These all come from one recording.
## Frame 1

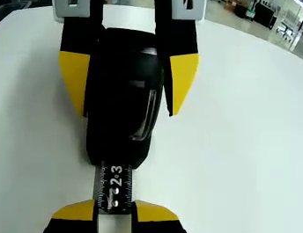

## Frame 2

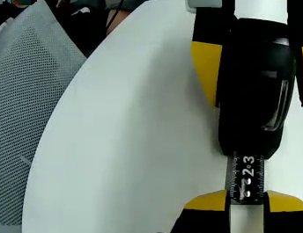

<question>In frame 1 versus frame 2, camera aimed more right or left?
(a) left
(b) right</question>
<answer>(b)</answer>
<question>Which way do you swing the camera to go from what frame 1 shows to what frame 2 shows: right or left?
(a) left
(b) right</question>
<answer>(a)</answer>
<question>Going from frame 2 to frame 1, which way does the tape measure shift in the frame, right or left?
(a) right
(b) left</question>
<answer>(b)</answer>
